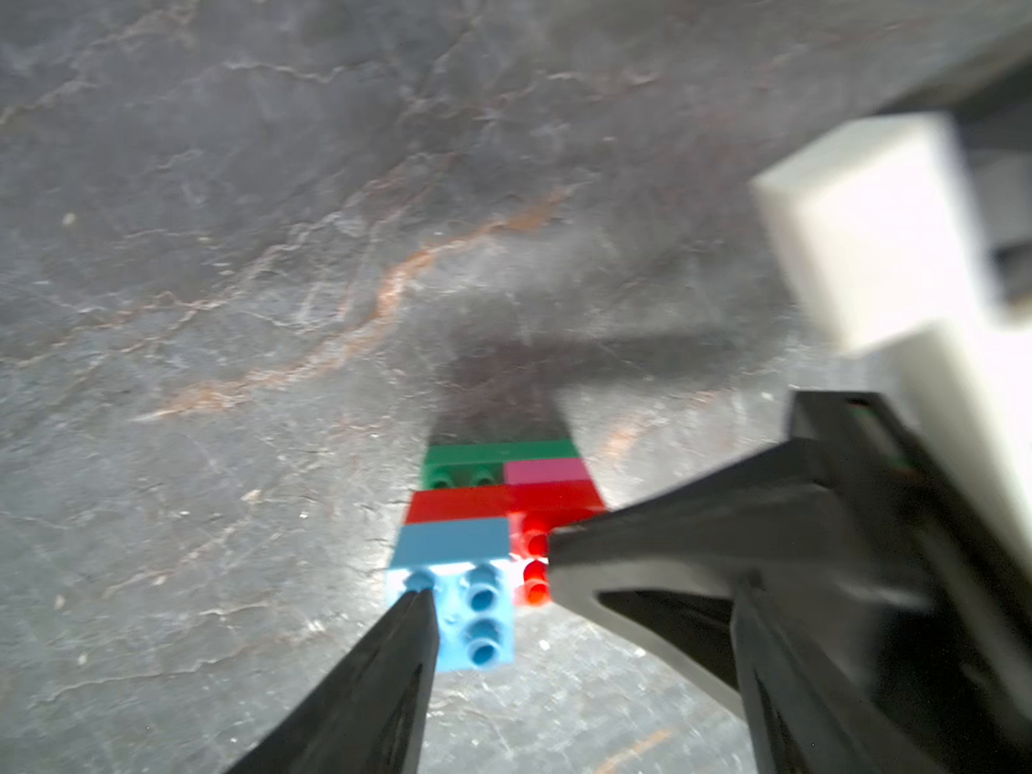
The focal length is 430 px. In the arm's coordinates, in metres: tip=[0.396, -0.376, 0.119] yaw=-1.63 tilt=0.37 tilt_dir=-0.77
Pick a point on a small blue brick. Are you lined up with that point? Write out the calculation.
Small blue brick: at (469, 604)
Going straight down, the gripper lands at: (546, 528)
Error right in the image ~ -0.024 m
Error up in the image ~ -0.008 m
Image right, in the arm's axes = (cos(yaw), sin(yaw)) = (cos(-1.63), sin(-1.63)) = (-0.059, -0.998)
Image up, in the arm's axes = (-sin(yaw), cos(yaw)) = (0.998, -0.059)
Move = error right * image right + error up * image up = -0.024 * (-0.059, -0.998) + (-0.008) * (0.998, -0.059) = (-0.007, 0.024) m
Goal = tip + move = (0.396, -0.376) + (-0.007, 0.024) = (0.389, -0.352) m
Length of the move = sqrt((-0.007)**2 + 0.024**2) = 0.025 m
Lined up (within 0.02 m)? 0.025 >= 0.02, so no
